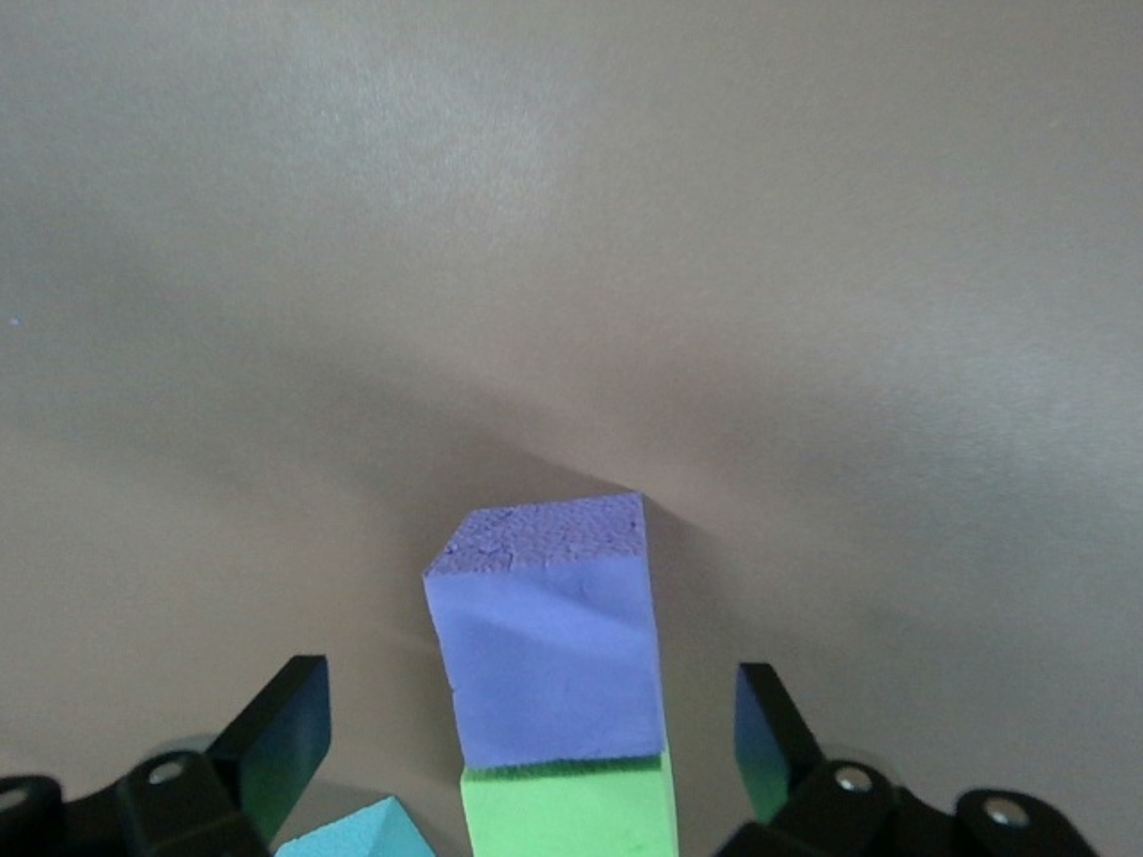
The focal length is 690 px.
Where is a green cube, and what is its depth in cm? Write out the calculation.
Position in the image: (561, 807)
Opposite edges: (468, 822), (674, 803)
Apparent span = sqrt((674 - 468)^2 + (822 - 803)^2) = 207 px
True span ≈ 6.2 cm
Depth = focal length * true span / apparent span = 690 * 6.2 / 207 = 20.7 cm
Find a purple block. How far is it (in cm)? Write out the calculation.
Position in the image: (538, 590)
Opposite edges: (442, 645), (653, 623)
Apparent span = sqrt((653 - 442)^2 + (645 - 623)^2) = 212 px
True span ≈ 5.9 cm
Depth = focal length * true span / apparent span = 690 * 5.9 / 212 = 19.2 cm
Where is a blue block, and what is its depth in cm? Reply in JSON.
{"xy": [379, 831], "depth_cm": 26.2}
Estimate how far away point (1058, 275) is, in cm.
21.3
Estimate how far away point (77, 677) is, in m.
0.277
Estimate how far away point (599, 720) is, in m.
0.195
